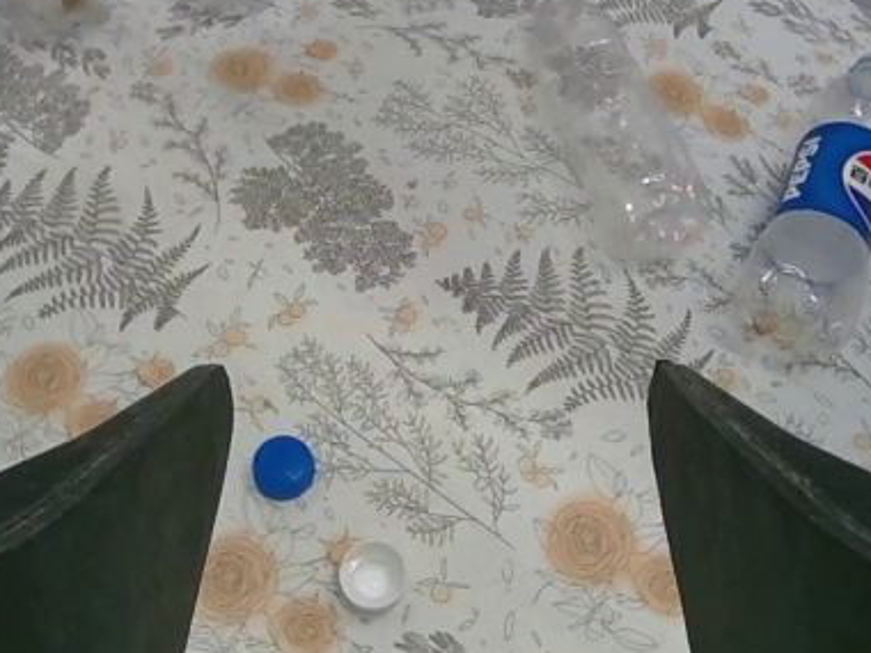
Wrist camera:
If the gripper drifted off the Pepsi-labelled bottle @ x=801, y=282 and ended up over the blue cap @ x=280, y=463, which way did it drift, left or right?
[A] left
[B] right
A
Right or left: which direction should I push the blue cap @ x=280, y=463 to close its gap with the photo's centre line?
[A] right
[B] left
A
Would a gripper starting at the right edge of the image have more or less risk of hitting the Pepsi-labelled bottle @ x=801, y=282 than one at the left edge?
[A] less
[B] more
B
